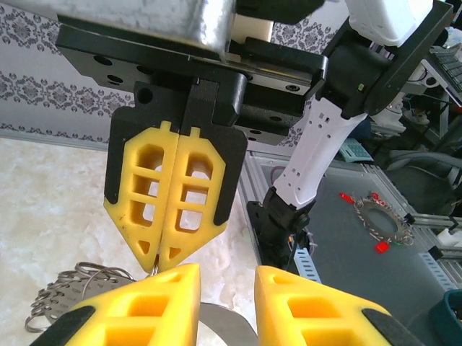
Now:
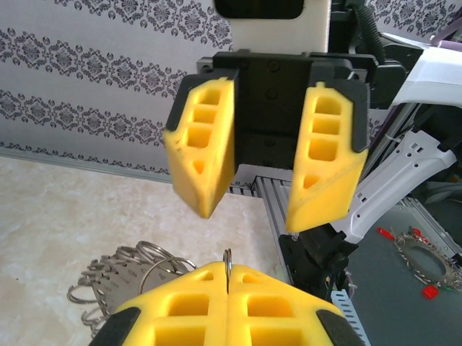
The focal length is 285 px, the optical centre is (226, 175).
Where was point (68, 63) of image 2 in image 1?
[26, 34]
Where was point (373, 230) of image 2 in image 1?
[335, 195]
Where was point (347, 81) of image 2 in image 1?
moved
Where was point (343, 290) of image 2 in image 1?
[305, 248]
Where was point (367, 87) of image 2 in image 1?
moved
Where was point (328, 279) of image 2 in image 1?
[291, 239]
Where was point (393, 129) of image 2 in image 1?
hidden
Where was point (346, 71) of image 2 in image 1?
moved
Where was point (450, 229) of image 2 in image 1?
[405, 192]
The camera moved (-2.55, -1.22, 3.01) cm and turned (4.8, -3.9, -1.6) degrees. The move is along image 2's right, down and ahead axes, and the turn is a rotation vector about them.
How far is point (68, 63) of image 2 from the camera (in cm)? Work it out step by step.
Match in image 1: (26, 34)
Lens distortion: small
Without the rotation = (26, 34) rotated by (-4.8, 3.9, 1.6) degrees = (63, 63)
Shift in x = 63 - 68 = -5 px, too small to triangulate
Estimated depth ≈ 58.4 cm
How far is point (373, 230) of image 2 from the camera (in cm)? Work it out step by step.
Match in image 1: (335, 195)
Lens distortion: small
Without the rotation = (335, 195) rotated by (-4.8, 3.9, 1.6) degrees = (358, 224)
Shift in x = 358 - 373 = -15 px
Pixels from centre = 358 - 226 = 132 px
Depth = (focal length · move right - pixels from centre · move ahead) / shift = (285 · (-2.55) - 132 · 3.01) / (-15) = (-726.75 - 397.32) / (-15) = -1124.07 / (-15) = 74.9 cm
